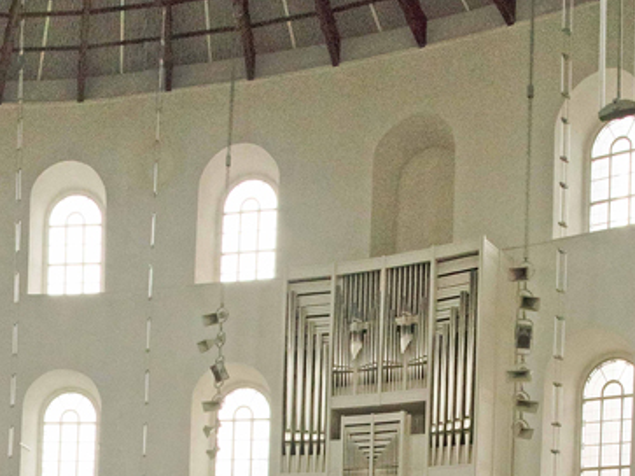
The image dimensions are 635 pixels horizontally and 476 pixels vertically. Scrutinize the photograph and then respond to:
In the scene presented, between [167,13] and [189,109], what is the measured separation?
1.97 meters

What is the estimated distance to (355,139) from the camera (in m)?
29.2

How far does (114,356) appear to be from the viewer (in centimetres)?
3034

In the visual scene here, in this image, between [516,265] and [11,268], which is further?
[11,268]

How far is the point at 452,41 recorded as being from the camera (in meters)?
28.2

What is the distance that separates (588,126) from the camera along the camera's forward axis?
2665cm

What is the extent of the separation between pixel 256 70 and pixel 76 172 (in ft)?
14.1

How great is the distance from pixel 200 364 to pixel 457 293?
6.06m

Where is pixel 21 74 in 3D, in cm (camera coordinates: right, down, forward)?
(-572, -316, 3133)

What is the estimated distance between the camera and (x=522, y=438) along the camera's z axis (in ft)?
83.3

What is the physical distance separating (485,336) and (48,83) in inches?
446

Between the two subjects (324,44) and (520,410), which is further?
(324,44)

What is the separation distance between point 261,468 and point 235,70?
7571 mm

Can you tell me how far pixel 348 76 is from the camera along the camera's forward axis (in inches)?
1160

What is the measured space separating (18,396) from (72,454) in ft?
5.01

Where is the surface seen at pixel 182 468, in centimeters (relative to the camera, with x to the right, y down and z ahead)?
(-248, 425, 2940)

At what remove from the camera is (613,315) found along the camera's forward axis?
81.8ft

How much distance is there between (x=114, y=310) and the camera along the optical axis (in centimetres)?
3059

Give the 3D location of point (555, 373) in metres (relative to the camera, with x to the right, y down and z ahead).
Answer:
(3.80, 2.16, 25.29)

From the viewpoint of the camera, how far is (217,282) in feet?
98.9
